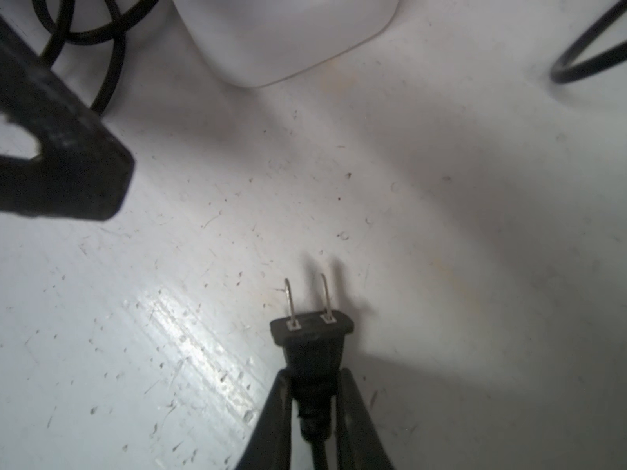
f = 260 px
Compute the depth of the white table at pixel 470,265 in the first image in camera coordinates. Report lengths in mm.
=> 105 mm
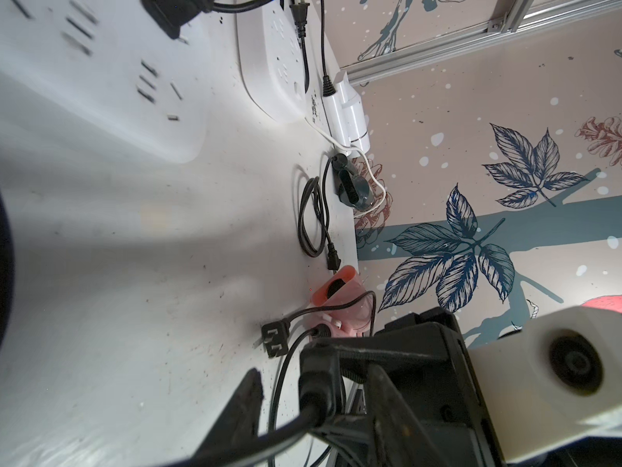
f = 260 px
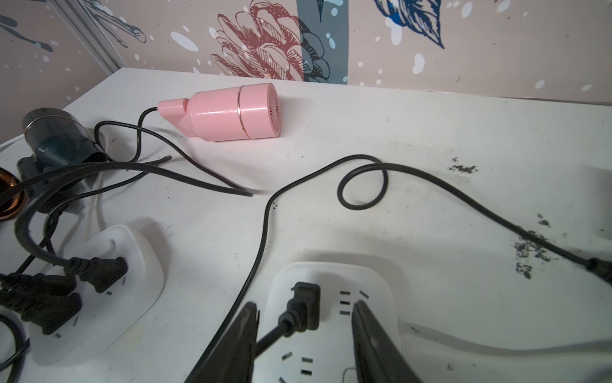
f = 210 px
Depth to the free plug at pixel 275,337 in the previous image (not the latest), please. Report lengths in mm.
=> 230 mm
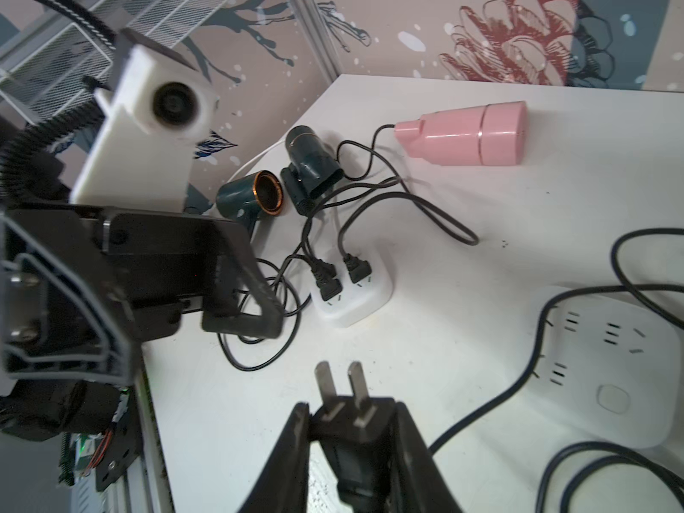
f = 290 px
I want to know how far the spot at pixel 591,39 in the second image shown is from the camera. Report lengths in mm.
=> 576 mm
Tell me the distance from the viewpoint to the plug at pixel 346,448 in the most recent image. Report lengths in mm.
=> 79 mm
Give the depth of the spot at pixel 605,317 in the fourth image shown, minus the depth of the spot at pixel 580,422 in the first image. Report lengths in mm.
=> 127 mm
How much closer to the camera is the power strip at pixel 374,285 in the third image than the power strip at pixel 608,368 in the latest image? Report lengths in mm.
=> 42 mm
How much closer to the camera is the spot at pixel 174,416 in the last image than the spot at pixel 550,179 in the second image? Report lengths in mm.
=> 171 mm
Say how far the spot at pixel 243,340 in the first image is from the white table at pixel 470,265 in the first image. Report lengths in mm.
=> 95 mm
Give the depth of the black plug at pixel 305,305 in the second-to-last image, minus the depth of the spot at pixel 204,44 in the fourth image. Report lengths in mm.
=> -471 mm
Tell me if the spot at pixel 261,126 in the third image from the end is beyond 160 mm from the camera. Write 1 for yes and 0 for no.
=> 1
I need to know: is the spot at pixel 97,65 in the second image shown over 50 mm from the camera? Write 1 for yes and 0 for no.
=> 1
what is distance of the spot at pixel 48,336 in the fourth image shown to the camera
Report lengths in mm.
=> 121 mm
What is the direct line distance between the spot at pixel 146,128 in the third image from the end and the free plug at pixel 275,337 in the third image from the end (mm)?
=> 178 mm
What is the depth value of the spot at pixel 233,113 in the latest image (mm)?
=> 688 mm
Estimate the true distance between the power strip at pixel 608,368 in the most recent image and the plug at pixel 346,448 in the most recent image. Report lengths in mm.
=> 237 mm
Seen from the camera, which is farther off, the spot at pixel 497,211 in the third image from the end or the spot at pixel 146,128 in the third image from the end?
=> the spot at pixel 497,211 in the third image from the end
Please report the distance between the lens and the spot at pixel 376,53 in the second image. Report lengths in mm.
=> 707 mm
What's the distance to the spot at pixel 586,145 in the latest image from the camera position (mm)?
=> 327 mm
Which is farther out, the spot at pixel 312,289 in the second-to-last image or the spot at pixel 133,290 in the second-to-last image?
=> the spot at pixel 133,290 in the second-to-last image
